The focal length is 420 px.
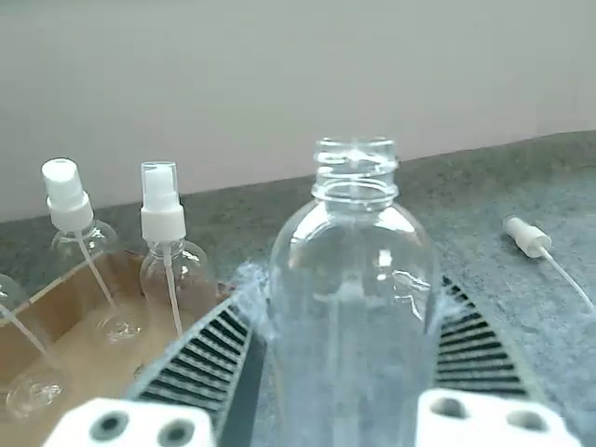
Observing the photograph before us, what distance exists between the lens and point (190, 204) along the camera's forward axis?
1.613ft

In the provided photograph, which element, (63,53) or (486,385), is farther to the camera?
(63,53)

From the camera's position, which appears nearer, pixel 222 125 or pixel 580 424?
pixel 580 424

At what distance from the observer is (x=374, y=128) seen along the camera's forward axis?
493mm

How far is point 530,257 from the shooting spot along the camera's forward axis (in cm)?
38.2

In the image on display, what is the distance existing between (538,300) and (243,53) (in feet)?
1.14

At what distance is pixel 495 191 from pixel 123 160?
413 mm

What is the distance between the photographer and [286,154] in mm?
485

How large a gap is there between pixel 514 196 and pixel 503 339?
1.394 ft

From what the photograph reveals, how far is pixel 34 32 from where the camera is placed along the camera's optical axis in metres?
0.38

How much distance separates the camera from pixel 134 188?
47.4 centimetres

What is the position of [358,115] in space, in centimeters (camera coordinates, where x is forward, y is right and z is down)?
(48.0, 7.0, -12.1)

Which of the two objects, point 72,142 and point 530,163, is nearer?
point 72,142

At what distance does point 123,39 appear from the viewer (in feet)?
1.29

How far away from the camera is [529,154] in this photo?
0.55m

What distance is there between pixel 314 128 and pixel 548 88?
291 mm

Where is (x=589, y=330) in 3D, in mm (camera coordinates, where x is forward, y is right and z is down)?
(311, 216, 80)
